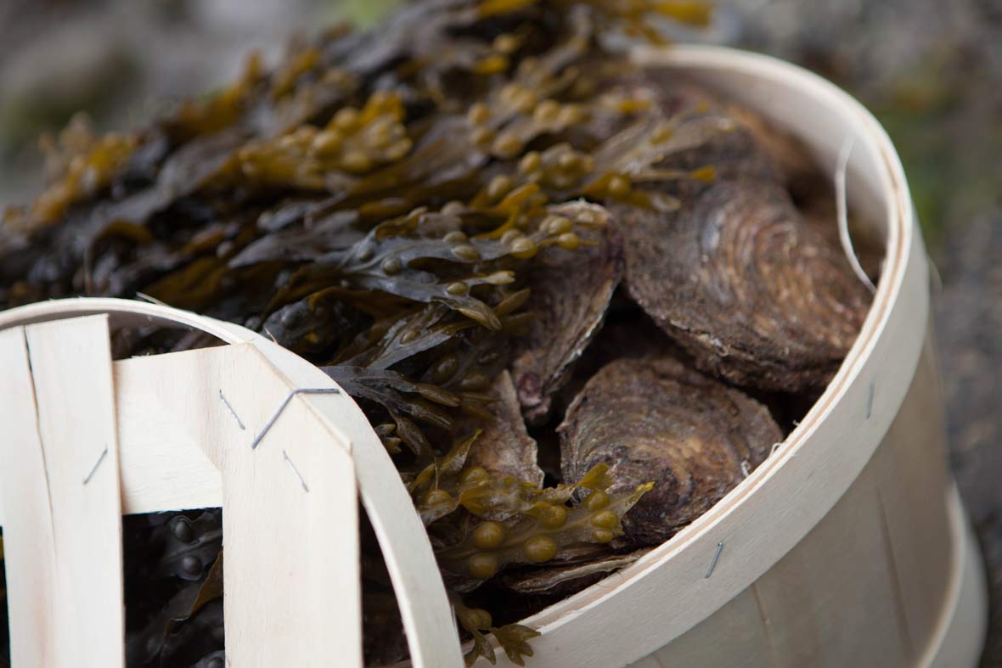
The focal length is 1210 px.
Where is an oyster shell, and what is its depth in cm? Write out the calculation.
Pixel: (745, 285)
Endpoints: (616, 207), (847, 348)
Apparent span = √((847 - 616)² + (348 - 207)²) = 271 px
Actual span ≈ 8.5 cm
Distance from the camera = focal length · actual span / apparent span = 1210 · 8.5 / 271 = 38.0 cm
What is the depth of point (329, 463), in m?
0.289
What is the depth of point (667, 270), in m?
0.379
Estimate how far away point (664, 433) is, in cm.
35.1
